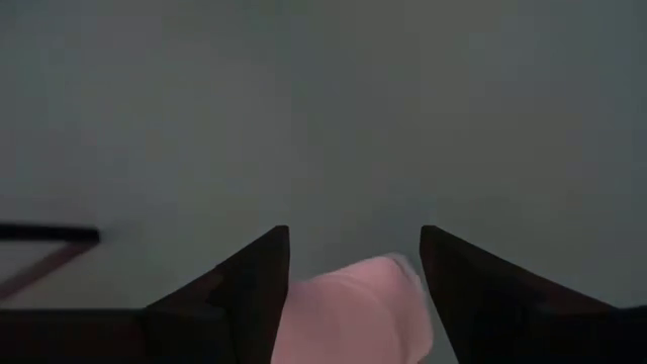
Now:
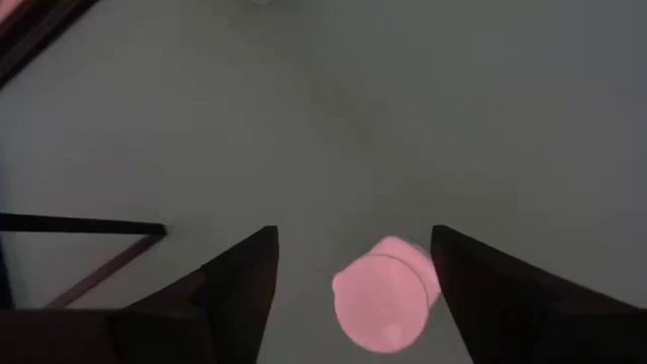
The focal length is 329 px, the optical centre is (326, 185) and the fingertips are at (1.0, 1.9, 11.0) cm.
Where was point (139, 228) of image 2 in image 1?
[65, 233]
